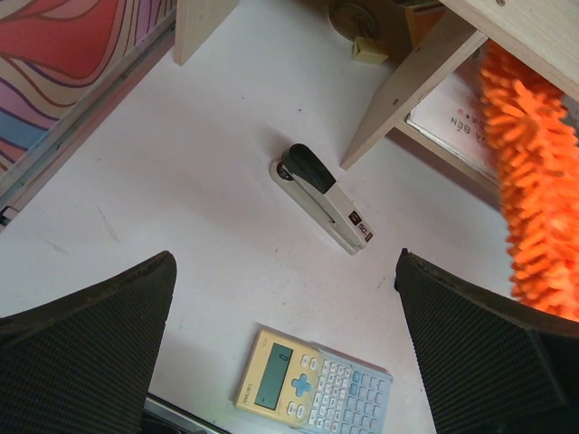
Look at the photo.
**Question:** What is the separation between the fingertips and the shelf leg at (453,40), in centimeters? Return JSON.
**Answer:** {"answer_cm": 27.8}

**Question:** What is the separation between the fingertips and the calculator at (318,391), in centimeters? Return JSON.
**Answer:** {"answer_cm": 26.9}

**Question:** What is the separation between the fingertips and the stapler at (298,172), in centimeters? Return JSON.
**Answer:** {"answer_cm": 26.1}

